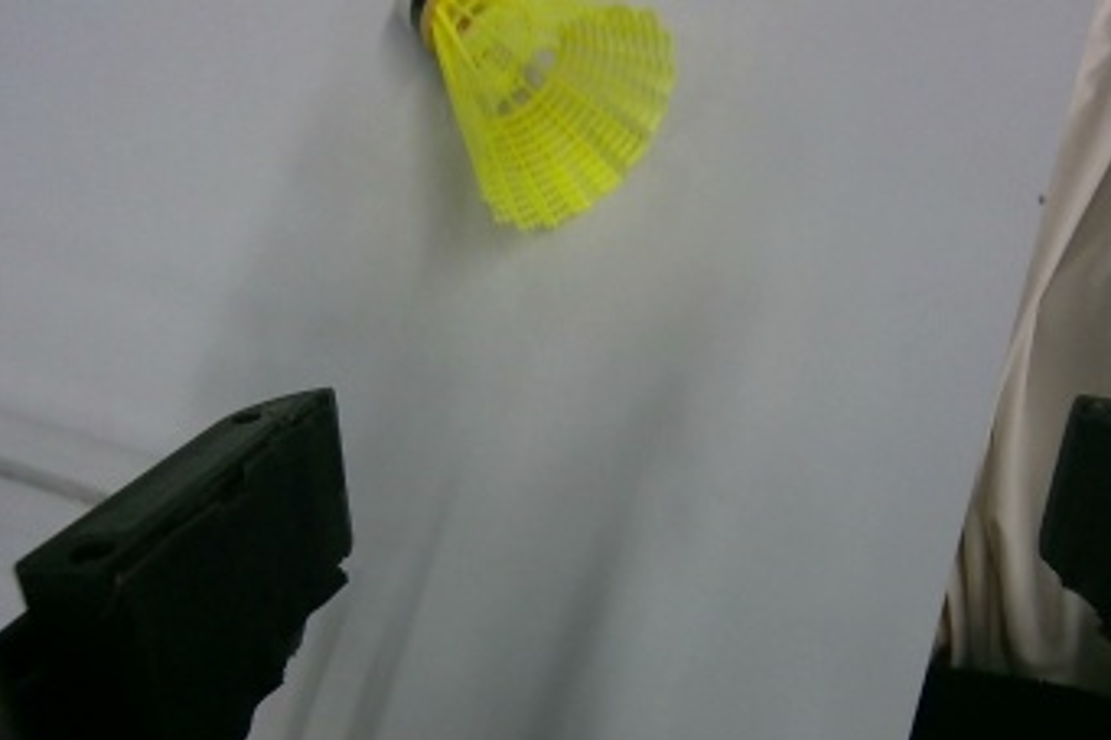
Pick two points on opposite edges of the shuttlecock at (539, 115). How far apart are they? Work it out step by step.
Physical size ≈ 5.9 cm
Opposite edges: (454, 115), (663, 115)
Size in the image = 663 - 454 = 209 px
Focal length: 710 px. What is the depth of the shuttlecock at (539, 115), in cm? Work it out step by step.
Distance from the camera = focal length × physical size / size in the image = 710 × 5.9 / 209 = 20.0 cm
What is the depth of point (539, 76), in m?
0.209
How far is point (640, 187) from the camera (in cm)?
21.7
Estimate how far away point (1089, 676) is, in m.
0.230
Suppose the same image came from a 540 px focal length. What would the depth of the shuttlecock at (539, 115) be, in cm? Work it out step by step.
Distance from the camera = focal length × physical size / size in the image = 540 × 5.9 / 209 = 15.2 cm
